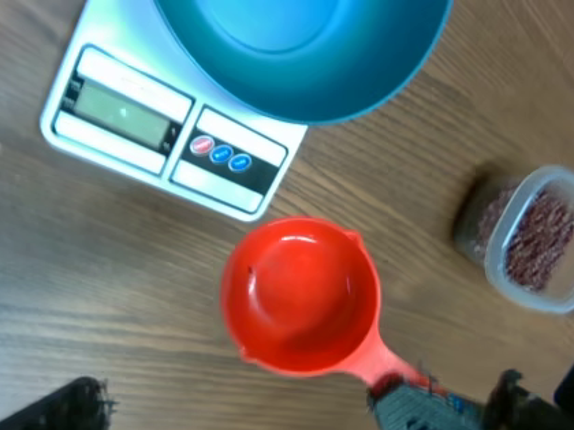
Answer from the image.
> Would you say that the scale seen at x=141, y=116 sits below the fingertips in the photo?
no
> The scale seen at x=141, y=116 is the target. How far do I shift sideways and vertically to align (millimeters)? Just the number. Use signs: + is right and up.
-98, +25
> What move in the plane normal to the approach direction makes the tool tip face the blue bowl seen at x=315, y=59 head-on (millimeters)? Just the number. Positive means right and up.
+8, +55
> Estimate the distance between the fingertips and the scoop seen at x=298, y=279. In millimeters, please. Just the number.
90
